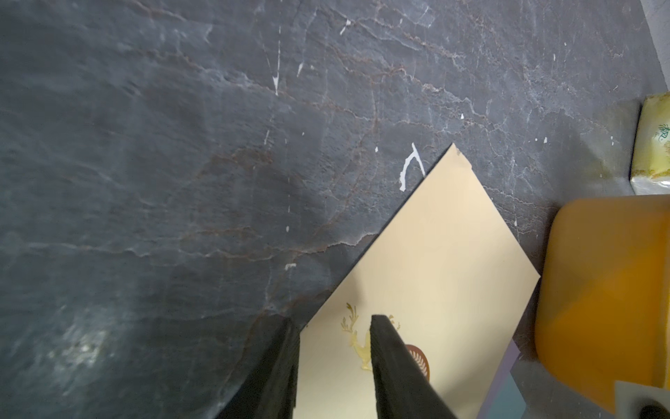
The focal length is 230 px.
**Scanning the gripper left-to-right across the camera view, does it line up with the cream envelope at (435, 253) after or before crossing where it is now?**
after

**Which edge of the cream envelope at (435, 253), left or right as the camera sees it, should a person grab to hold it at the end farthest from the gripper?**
right

